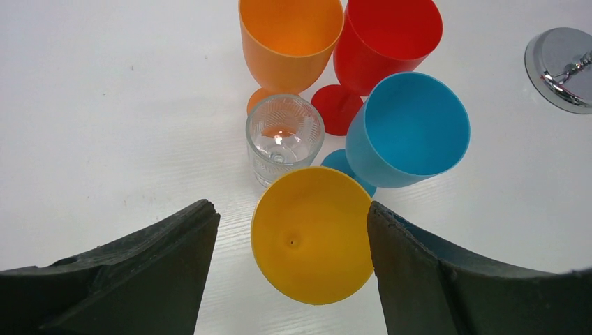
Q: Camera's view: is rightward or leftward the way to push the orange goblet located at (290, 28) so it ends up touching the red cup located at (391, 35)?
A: rightward
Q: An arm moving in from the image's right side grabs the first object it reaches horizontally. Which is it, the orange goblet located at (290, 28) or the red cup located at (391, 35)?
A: the red cup
